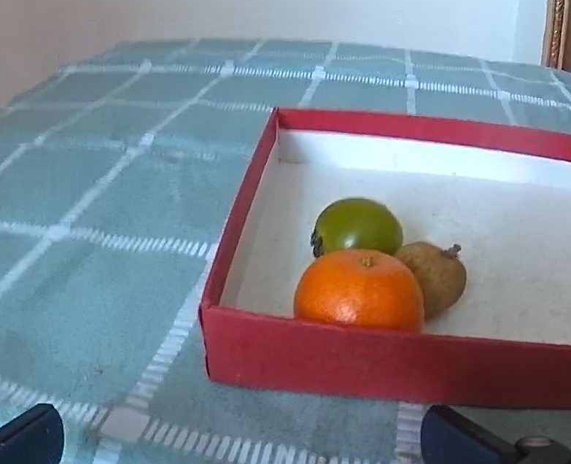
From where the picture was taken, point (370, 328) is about 16 centimeters away.
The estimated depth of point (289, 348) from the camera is 16 centimeters.
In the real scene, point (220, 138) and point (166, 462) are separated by 26 centimeters, point to point.
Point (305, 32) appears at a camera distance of 85 centimeters.
